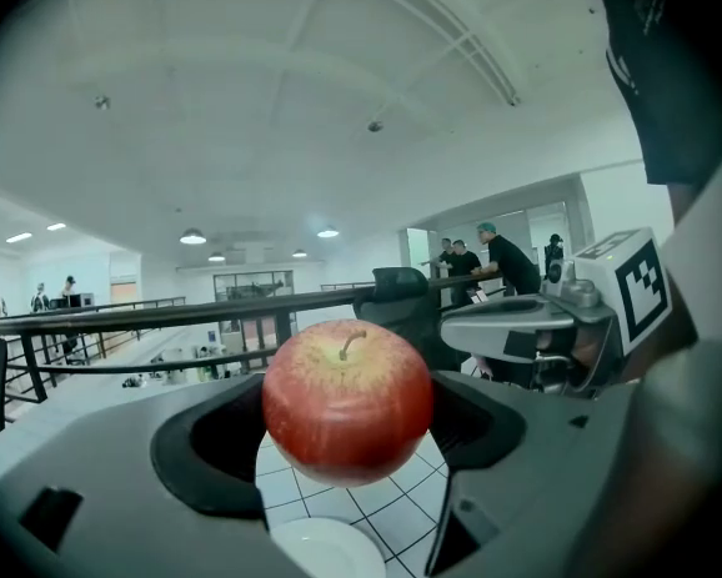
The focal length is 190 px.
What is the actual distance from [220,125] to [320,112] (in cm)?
151.0

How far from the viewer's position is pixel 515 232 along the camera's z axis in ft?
11.822

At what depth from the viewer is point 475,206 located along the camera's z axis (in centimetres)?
311.5

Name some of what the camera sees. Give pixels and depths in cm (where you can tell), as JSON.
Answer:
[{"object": "small white plate", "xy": [326, 561]}, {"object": "apple", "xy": [347, 397], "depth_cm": 6.7}]

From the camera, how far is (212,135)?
73.44 inches

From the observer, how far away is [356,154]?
10.605 ft

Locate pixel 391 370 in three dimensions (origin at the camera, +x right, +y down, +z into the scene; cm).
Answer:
(1.4, 3.6, 8.1)

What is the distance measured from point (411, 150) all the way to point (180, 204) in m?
5.265

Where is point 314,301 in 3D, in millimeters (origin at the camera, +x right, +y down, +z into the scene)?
(-208, 57, 821)

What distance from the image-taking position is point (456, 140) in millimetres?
2586

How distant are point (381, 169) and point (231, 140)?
3.113m

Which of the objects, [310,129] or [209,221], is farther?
[209,221]

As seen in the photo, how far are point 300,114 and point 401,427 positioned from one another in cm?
342.9

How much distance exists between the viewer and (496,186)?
242.1cm

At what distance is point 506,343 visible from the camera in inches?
4.65

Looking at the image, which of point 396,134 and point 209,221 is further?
point 209,221

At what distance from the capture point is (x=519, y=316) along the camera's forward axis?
12.1 centimetres

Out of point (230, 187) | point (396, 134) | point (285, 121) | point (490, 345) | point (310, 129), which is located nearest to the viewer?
point (490, 345)
